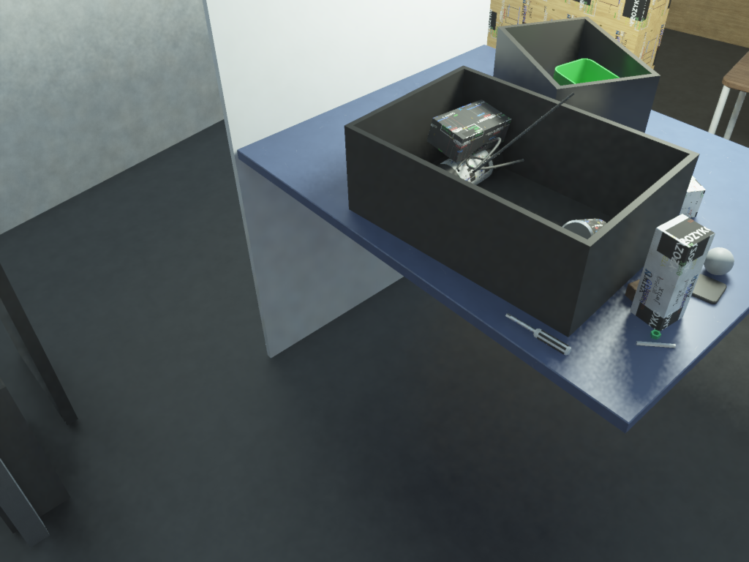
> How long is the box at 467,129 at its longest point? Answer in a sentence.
It comes to about 0.19 m.
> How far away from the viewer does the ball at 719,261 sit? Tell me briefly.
About 1.39 m from the camera.
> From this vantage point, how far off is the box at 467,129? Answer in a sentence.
That's 1.56 m.
